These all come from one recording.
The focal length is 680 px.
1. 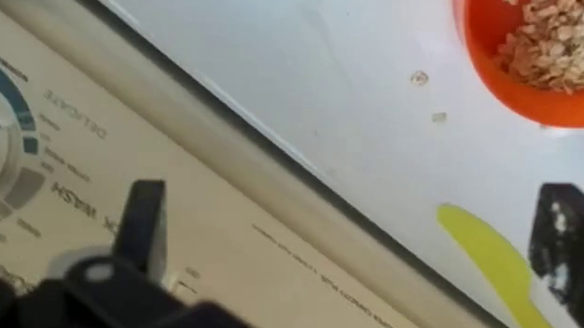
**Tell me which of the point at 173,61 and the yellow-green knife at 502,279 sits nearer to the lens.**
the point at 173,61

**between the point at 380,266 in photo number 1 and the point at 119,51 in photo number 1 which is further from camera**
the point at 380,266 in photo number 1

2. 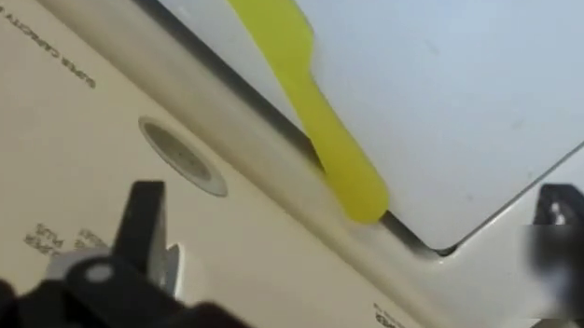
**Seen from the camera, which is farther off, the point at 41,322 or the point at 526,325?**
the point at 526,325

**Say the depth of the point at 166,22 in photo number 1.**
33.9 cm

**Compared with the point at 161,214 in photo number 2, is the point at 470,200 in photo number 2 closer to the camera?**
no

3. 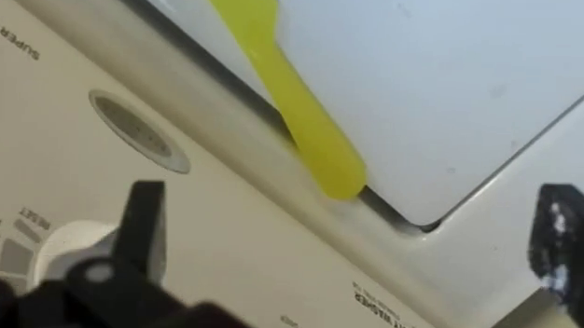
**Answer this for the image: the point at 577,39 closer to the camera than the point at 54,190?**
no

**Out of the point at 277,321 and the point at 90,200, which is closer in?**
the point at 90,200

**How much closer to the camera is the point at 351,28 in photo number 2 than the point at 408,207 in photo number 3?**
5.8 cm

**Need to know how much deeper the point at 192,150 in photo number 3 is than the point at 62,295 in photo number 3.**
15.5 cm

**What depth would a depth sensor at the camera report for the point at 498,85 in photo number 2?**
33.6 cm

